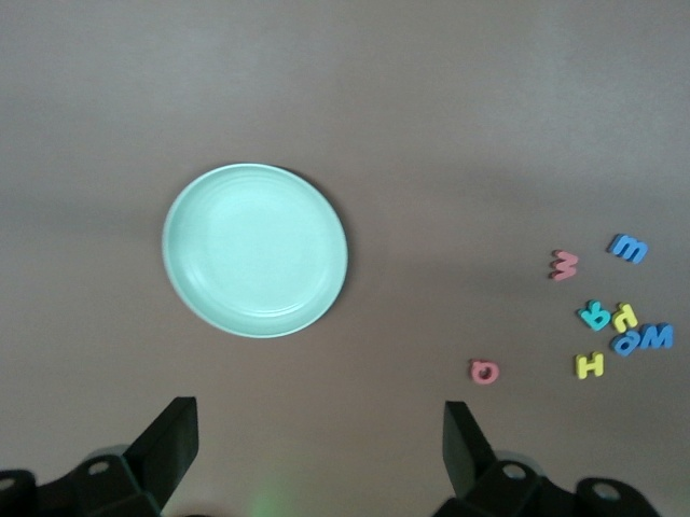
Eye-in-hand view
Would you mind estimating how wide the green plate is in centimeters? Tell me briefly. The green plate: about 20.2 centimeters.
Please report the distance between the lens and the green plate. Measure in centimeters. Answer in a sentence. The depth is 47.5 centimeters.
